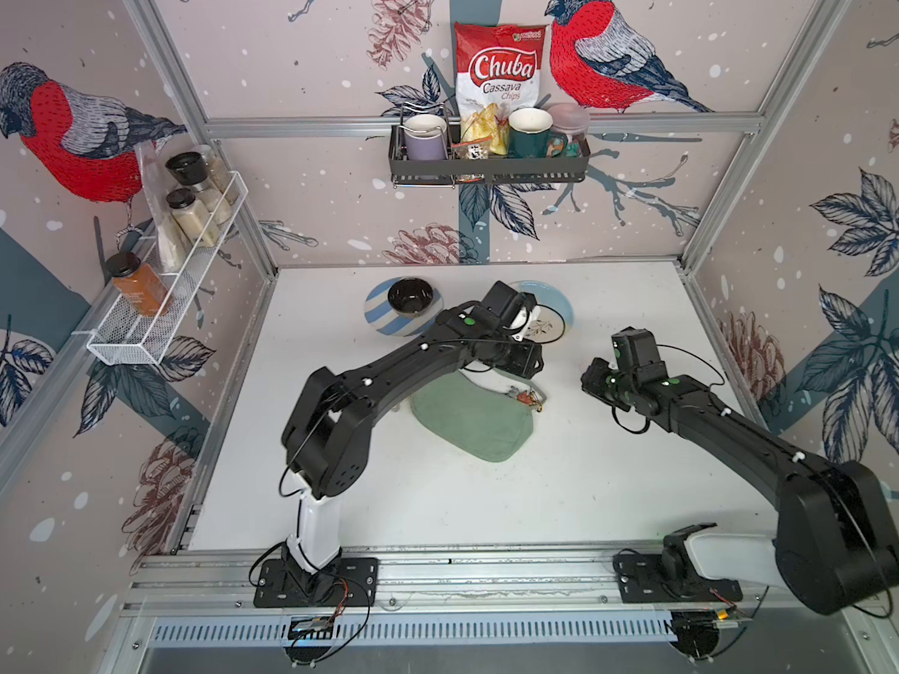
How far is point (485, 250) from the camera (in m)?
1.262
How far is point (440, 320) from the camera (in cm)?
64.1
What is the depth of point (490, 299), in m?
0.697
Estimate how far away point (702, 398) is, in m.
0.601
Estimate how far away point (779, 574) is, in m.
0.464
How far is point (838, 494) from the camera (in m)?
0.427
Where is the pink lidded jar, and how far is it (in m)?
(571, 121), 0.860 m
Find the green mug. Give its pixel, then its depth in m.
(531, 132), 0.807 m
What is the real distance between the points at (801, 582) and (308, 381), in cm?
55.2
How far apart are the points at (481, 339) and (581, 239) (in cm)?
72.6
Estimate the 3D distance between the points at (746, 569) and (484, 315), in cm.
46.4
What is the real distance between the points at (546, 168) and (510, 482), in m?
0.626
